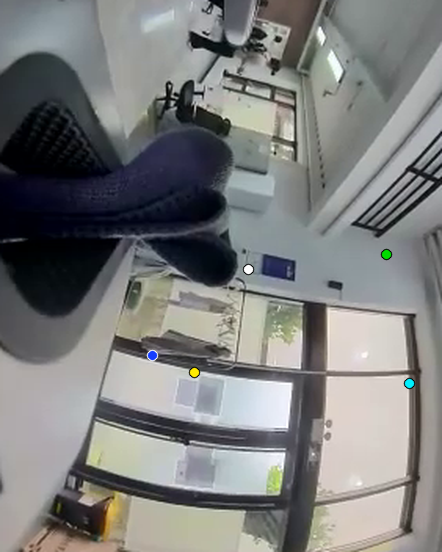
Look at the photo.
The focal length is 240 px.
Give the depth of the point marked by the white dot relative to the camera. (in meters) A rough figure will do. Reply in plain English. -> I'd say 2.9 metres.
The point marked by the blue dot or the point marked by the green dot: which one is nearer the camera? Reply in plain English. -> The point marked by the blue dot, I think.
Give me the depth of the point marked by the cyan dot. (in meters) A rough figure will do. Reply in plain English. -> 2.8 metres or so.
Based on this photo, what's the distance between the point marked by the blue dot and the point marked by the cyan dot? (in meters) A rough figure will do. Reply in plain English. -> Looks like 3.5 metres.
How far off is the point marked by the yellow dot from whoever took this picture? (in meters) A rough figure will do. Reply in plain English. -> Estimated at 2.7 metres.
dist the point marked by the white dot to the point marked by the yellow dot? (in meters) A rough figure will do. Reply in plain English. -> It comes to 1.3 metres.
